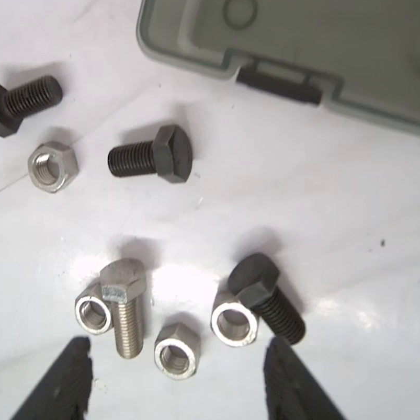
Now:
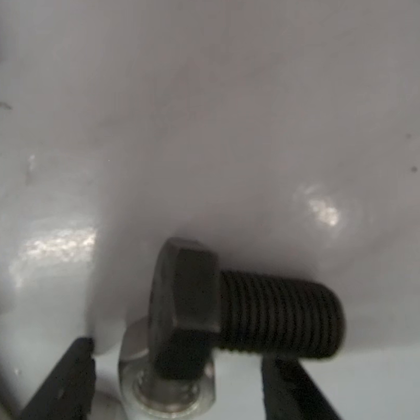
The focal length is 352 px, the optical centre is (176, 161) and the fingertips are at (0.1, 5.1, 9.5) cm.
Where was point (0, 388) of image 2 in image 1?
[142, 309]
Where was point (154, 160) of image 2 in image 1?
[253, 214]
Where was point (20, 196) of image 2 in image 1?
[189, 214]
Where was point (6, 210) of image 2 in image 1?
[180, 218]
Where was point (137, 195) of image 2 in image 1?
[241, 228]
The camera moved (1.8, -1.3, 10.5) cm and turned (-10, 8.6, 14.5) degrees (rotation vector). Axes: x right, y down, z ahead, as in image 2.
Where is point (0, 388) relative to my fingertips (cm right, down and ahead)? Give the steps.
Match in image 1: (142, 309)
Lens distortion: small
Without the rotation = (142, 309) rotated by (10, -8.6, -14.5) degrees = (121, 253)
Parallax in y = 253 - 388 = -135 px
Pixels from centre = 253 - 161 = 92 px
Depth = (focal length * move down - pixels from centre * move ahead) / parallax = (352 * (-1.3) - 92 * 10.5) / (-135) = (-457.6 - 966) / (-135) = -1423.6 / (-135) = 10.5 cm
Right of the camera: about -5.2 cm
Down from the camera: about 6.3 cm
Offset = (right, down, depth) - fingertips = (-5.2, 6.3, 10.5) - (0.1, 5.1, 9.5) = (-5.3, 1.2, 1.0) cm
Is that point where the fingertips would close? no
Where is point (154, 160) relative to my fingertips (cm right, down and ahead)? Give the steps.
Match in image 1: (253, 214)
Lens distortion: small
Without the rotation = (253, 214) rotated by (10, -8.6, -14.5) degrees = (202, 138)
Parallax in x = 202 - 154 = 48 px
Pixels from centre = 202 - 176 = 26 px
Depth = (focal length * move right - pixels from centre * move ahead) / parallax = (352 * 1.8 - 26 * 10.5) / 48 = (633.6 - 273) / 48 = 360.6 / 48 = 7.5 cm
Right of the camera = (x - centre x) * depth / focal length = (154 - 176) * 7.5 / 352 = -0.5 cm
Down from the camera = (y - centre y) * depth / focal length = (160 - 161) * 7.5 / 352 = 0.0 cm
Offset = (right, down, depth) - fingertips = (-0.5, 0.0, 7.5) - (0.1, 5.1, 9.5) = (-0.6, -5.1, -2.0) cm
Is that point where the fingertips would close? no
